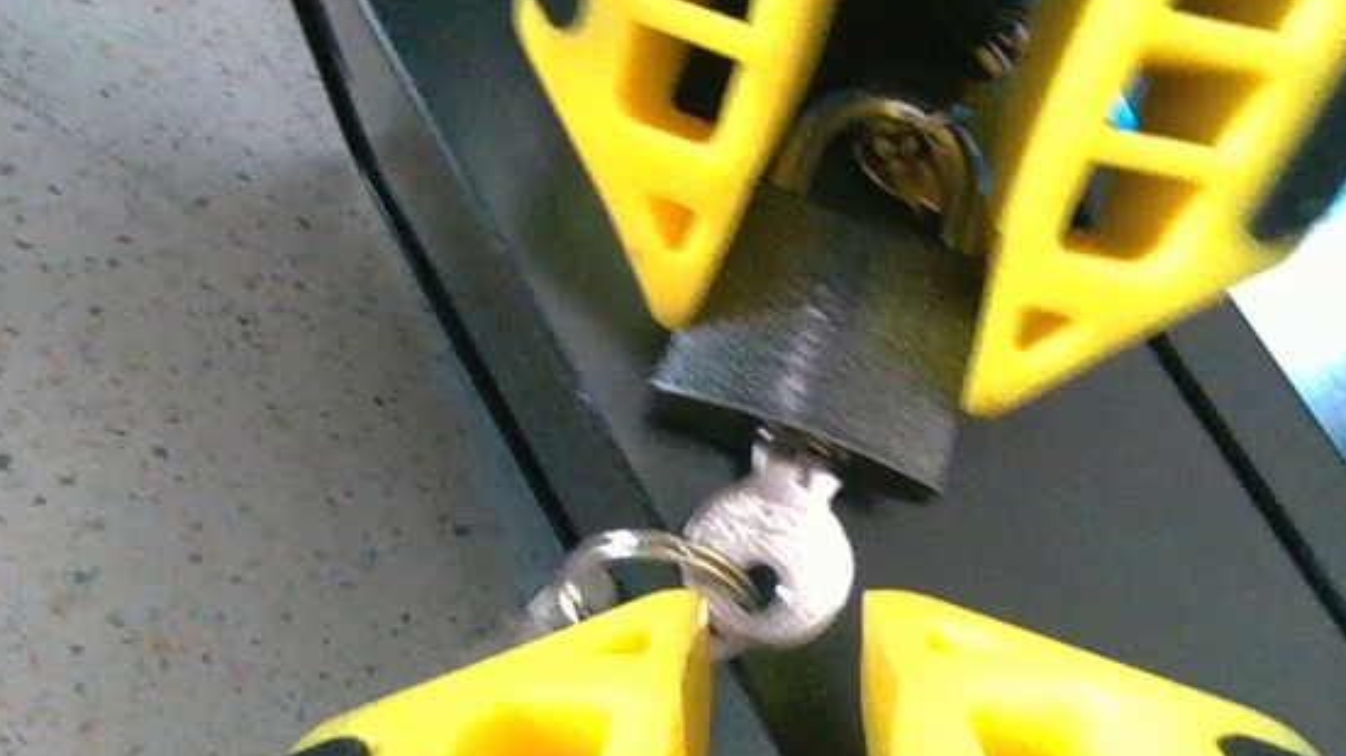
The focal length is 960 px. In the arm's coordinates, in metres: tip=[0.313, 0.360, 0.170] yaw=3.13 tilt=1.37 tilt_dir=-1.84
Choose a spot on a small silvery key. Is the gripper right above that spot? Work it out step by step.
Small silvery key: pixel (779, 559)
Where the gripper would land: (785, 637)
Gap right in the picture ~ -0.003 m
Gap up in the picture ~ 0.007 m
Picture right, in the arm's axes = (cos(yaw), sin(yaw)) = (cos(3.13), sin(3.13)) = (-1.000, 0.012)
Picture up, in the arm's axes = (-sin(yaw), cos(yaw)) = (-0.012, -1.000)
Move = gap right * picture right + gap up * picture up = -0.003 * (-1.000, 0.012) + 0.007 * (-0.012, -1.000) = (0.003, -0.007) m
Goal = tip + move = (0.313, 0.360) + (0.003, -0.007) = (0.316, 0.353) m
Distance to move = sqrt(0.003**2 + (-0.007)**2) = 0.008 m
Lined up (within 0.02 m)? 0.008 < 0.02, so yes
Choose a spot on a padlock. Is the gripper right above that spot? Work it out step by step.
Padlock: pixel (832, 340)
Where the gripper would land: (785, 637)
Gap right in the picture ~ -0.009 m (measured in the arm's xy plane; from this camera angle, the point appears right of the landing spot)
Gap up in the picture ~ 0.025 m
Picture right, in the arm's axes = (cos(yaw), sin(yaw)) = (cos(3.13), sin(3.13)) = (-1.000, 0.012)
Picture up, in the arm's axes = (-sin(yaw), cos(yaw)) = (-0.012, -1.000)
Move = gap right * picture right + gap up * picture up = -0.009 * (-1.000, 0.012) + 0.025 * (-0.012, -1.000) = (0.009, -0.025) m
Goal = tip + move = (0.313, 0.360) + (0.009, -0.025) = (0.322, 0.335) m
Distance to move = sqrt(0.009**2 + (-0.025)**2) = 0.027 m
Lined up (within 0.02 m)? 0.027 >= 0.02, so no
